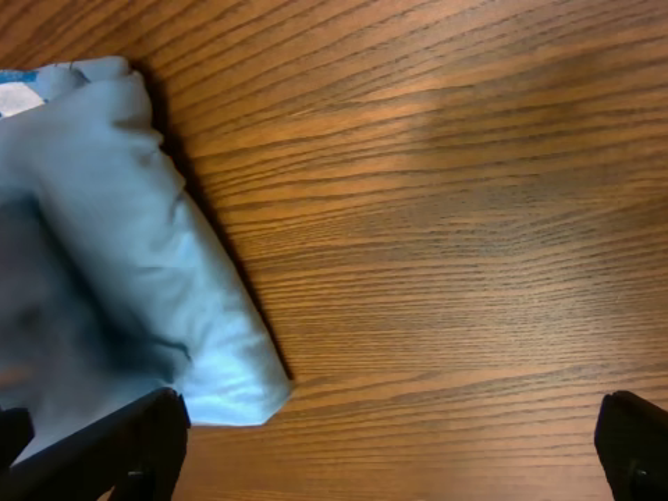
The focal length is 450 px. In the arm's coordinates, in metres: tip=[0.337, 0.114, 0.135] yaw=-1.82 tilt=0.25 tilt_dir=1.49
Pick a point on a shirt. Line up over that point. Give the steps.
Shirt: pixel (132, 251)
Spot straight below the gripper: (464, 191)
Error right in the picture ≈ -0.173 m
Error up in the picture ≈ -0.037 m
Picture right, in the arm's axes = (cos(yaw), sin(yaw)) = (cos(-1.82), sin(-1.82)) = (-0.247, -0.969)
Picture up, in the arm's axes = (-sin(yaw), cos(yaw)) = (0.969, -0.247)
Move = error right × picture right + error up × picture up = -0.173 × (-0.247, -0.969) + (-0.037) × (0.969, -0.247) = (0.007, 0.177) m
Goal = tip + move = (0.337, 0.114) + (0.007, 0.177) = (0.344, 0.291) m
Distance to move = √(0.007² + 0.177²) = 0.177 m
Lined up already (within 0.02 m)? 0.177 ≥ 0.02, so no
